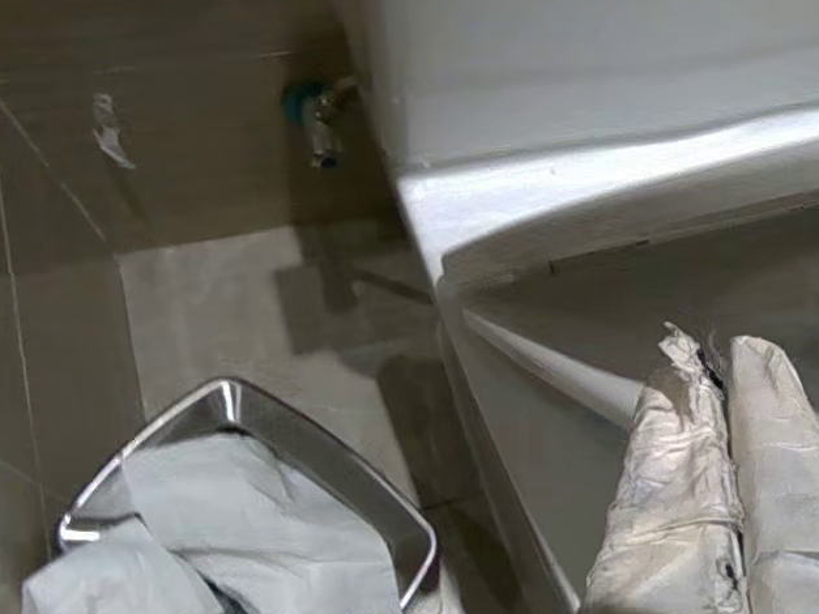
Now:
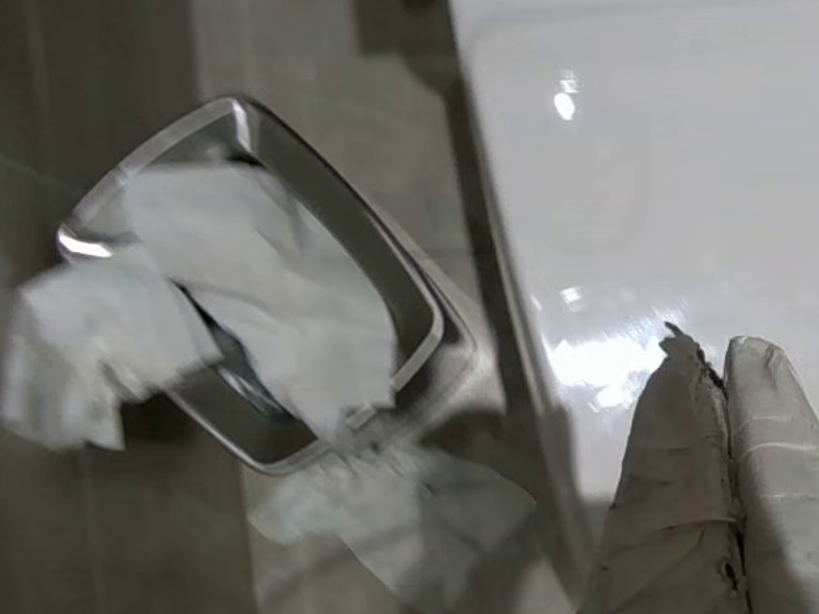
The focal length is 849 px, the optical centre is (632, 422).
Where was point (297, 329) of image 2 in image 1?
[295, 574]
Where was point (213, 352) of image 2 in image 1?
[217, 610]
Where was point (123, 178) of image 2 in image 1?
[120, 460]
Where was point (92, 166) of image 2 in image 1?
[74, 472]
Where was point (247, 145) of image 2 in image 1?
[233, 417]
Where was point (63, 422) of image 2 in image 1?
out of view
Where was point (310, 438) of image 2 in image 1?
out of view
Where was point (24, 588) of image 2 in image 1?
out of view
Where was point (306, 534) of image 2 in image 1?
out of view
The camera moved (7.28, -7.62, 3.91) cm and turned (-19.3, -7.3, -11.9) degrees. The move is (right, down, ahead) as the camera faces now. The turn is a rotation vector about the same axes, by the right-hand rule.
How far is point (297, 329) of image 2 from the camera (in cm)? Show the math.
Match in image 1: (295, 574)
Lens distortion: small
Without the rotation = (295, 574) rotated by (19.3, 7.3, 11.9) degrees = (419, 227)
Parallax in x = 419 − 297 = 122 px
Pixels from centre = 419 − 632 = -213 px
Depth = (focal length × move right − pixels from centre × move ahead) / parallax = (849 × 7.28 − (-213) × 3.91) / 122 = (6180.72 − (-832.83)) / 122 = 7013.55 / 122 = 57.5 cm
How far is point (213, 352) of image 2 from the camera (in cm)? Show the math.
Match in image 1: (217, 610)
Lens distortion: small
Without the rotation = (217, 610) rotated by (19.3, 7.3, 11.9) degrees = (345, 246)
Parallax in x = 345 − 213 = 132 px
Pixels from centre = 345 − 632 = -287 px
Depth = (focal length × move right − pixels from centre × move ahead) / parallax = (849 × 7.28 − (-287) × 3.91) / 132 = (6180.72 − (-1122.17)) / 132 = 7302.89 / 132 = 55.3 cm
